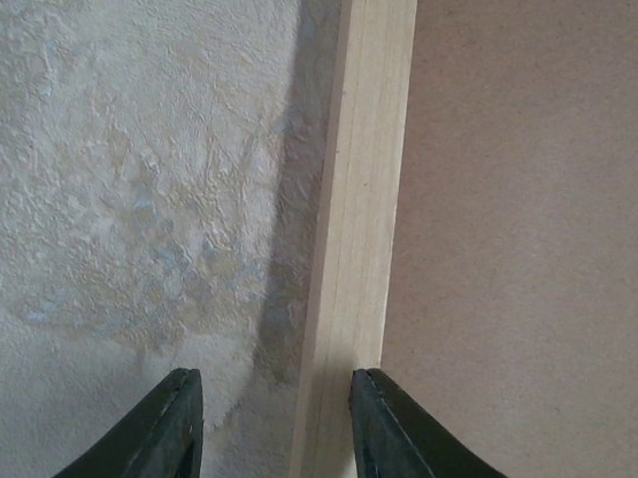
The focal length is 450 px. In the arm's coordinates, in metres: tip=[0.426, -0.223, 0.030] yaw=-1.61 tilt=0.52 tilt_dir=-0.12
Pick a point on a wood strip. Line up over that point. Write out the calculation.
Wood strip: pixel (347, 300)
Spot straight below the gripper: (275, 380)
Offset right in the image: about 0.015 m
Offset up in the image: about 0.020 m
Image right, in the arm's axes = (cos(yaw), sin(yaw)) = (cos(-1.61), sin(-1.61)) = (-0.039, -0.999)
Image up, in the arm's axes = (-sin(yaw), cos(yaw)) = (0.999, -0.039)
Move = offset right * image right + offset up * image up = 0.015 * (-0.039, -0.999) + 0.020 * (0.999, -0.039) = (0.019, -0.016) m
Target = tip + move = (0.426, -0.223) + (0.019, -0.016) = (0.445, -0.239) m
Length of the move = sqrt(0.019^2 + (-0.016)^2) = 0.025 m
Lined up before the move (within 0.02 m)? 0.025 >= 0.02, so no
